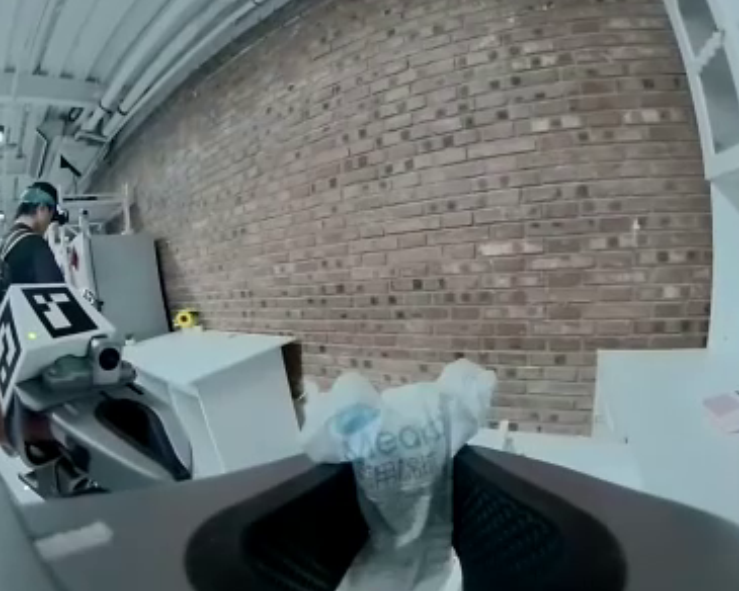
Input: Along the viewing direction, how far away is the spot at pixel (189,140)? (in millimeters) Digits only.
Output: 1848
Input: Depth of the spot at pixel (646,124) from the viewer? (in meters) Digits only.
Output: 0.674
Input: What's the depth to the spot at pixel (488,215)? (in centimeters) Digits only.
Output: 101.0
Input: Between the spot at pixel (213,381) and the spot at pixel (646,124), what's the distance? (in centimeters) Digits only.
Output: 183.8
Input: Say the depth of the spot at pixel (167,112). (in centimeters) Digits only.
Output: 198.0
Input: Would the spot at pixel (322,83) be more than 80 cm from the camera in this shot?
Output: Yes
